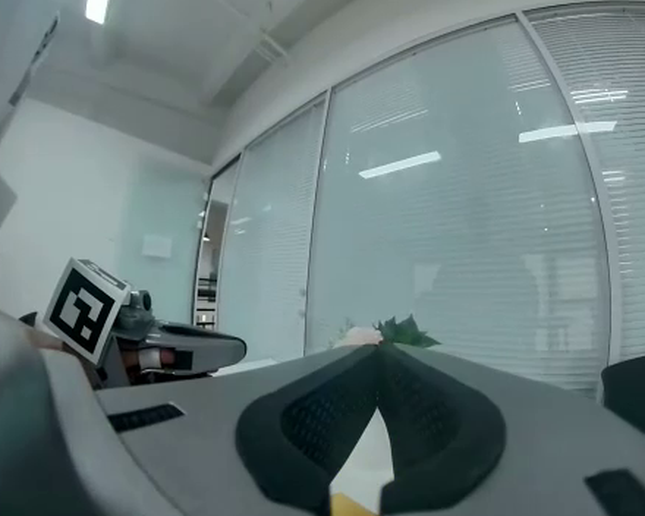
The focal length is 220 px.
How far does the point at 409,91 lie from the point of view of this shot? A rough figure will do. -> 73 cm
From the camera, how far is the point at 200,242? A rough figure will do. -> 244 cm
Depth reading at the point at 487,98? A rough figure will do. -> 50 cm
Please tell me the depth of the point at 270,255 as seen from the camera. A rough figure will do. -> 125 cm
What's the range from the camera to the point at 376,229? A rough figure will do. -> 78 cm
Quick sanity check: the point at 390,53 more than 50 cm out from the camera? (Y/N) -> Y
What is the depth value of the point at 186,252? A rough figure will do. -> 237 cm
